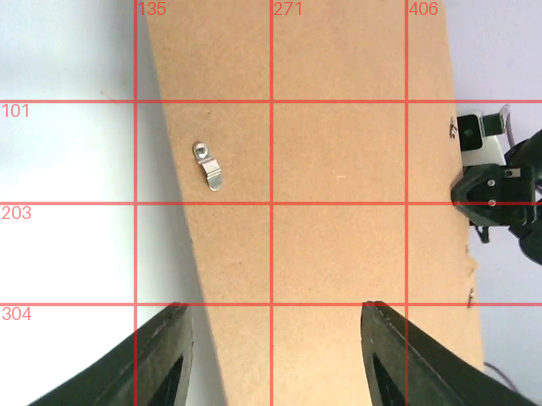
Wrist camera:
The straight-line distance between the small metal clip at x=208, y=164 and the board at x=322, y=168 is 3.0 inches.
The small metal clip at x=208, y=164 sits 5.2 inches from the camera.
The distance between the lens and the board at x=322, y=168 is 7.4 inches.
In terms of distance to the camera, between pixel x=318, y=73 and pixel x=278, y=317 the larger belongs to pixel x=318, y=73.
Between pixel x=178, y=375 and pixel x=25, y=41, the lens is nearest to pixel x=178, y=375.
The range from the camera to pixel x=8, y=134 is 5.2 inches.
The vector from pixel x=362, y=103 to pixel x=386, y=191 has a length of 2.6 inches.
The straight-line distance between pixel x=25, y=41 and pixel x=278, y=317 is 6.4 inches.
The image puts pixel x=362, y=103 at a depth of 8.6 inches.
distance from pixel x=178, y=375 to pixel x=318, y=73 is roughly 6.5 inches
